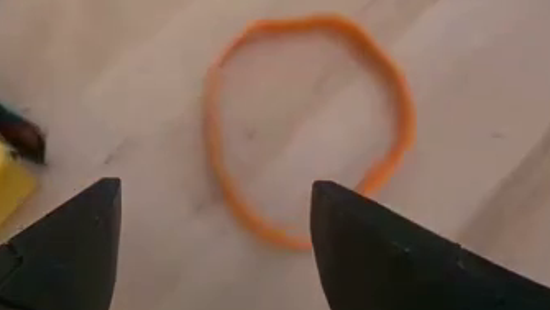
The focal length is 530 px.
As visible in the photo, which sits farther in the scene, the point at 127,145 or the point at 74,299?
the point at 127,145

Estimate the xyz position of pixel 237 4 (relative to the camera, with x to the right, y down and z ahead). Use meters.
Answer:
(-0.011, -0.043, 0.148)

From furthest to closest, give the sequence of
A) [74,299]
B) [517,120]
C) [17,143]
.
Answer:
[517,120], [17,143], [74,299]

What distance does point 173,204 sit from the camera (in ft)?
0.431

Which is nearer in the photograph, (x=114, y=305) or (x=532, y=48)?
(x=114, y=305)

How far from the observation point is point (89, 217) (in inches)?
3.20

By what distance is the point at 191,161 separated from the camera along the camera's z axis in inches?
5.31

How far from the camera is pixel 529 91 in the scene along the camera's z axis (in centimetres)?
16.1

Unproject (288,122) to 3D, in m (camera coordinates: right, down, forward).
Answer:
(0.003, -0.009, 0.143)

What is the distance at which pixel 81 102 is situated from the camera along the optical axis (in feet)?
0.432

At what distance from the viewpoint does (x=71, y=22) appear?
0.136m

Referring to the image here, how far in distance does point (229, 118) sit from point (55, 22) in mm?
54

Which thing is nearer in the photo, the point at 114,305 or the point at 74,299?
the point at 74,299

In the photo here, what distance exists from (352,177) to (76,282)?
87 mm

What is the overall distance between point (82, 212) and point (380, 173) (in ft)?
0.278

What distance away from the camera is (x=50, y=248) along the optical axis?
69 millimetres

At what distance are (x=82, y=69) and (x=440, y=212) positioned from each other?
0.100m

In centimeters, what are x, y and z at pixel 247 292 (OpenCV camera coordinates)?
(-0.7, 3.3, 13.1)

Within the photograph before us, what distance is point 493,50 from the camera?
162 mm

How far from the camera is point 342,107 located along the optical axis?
0.148 m

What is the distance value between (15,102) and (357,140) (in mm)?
90

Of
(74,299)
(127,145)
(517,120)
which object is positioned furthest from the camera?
(517,120)

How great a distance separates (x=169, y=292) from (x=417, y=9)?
10.5cm
